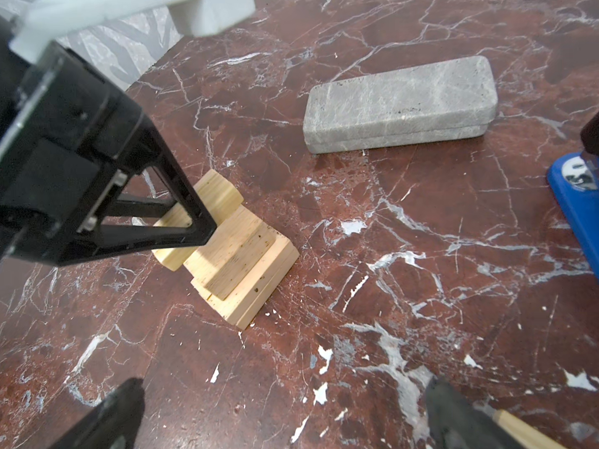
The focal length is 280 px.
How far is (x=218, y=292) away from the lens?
0.666ft

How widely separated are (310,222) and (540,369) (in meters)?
0.177

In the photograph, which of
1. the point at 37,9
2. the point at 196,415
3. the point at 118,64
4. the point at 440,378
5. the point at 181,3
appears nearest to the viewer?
the point at 37,9

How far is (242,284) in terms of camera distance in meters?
0.215

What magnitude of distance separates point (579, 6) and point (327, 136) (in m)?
0.284

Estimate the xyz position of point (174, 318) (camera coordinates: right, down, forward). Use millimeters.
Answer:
(-115, 81, 250)

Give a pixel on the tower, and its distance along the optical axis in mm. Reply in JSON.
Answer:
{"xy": [238, 260], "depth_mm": 203}

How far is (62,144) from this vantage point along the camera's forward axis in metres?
0.073

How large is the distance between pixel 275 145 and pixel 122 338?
0.245m

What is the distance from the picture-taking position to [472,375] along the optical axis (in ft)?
0.577

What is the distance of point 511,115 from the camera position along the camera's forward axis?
263mm

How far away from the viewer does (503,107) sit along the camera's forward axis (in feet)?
0.889

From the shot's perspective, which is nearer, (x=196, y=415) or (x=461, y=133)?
(x=196, y=415)

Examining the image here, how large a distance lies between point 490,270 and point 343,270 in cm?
10.0

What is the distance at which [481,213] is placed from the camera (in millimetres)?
225

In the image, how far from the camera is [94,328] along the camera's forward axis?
268mm

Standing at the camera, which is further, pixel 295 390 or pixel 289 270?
pixel 289 270

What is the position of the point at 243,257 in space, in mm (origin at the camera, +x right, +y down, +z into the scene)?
(-42, 23, 206)
